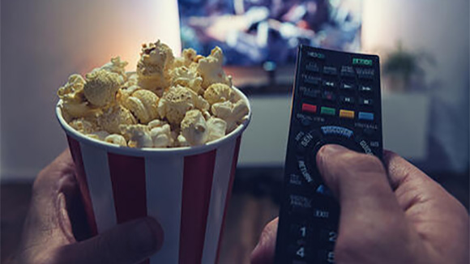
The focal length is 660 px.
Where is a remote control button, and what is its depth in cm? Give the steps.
Position in the image: (337, 131)
Opposite edges: (320, 128), (353, 134)
Size in the image = √((353 − 320)² + (134 − 128)²) = 34 px
Actual size ≈ 1.8 cm
Depth = focal length × actual size / size in the image = 660 × 1.8 / 34 = 34.9 cm
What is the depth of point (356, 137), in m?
0.354
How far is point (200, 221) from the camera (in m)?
0.355
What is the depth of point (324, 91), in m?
0.363
